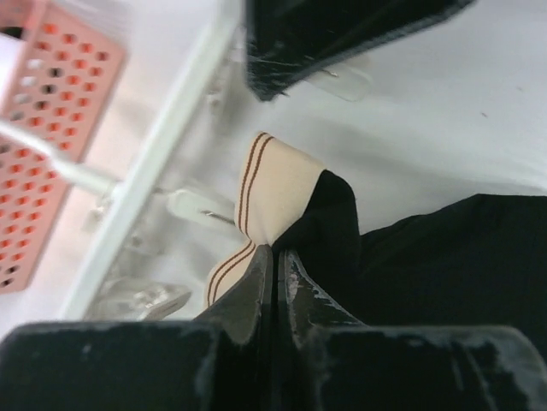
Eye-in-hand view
Q1. need distance the surface at (218, 186) to the surface at (240, 151)
Give it in m. Leave out the unit.
A1. 0.031

Q2. I'm trying to tell which is farther from the camera, the surface at (403, 310) or the surface at (179, 110).
A2. surface at (403, 310)

Q3. How far from the surface at (228, 101) is the surface at (34, 277)? Give it in m. Leave out the unit.
A3. 0.277

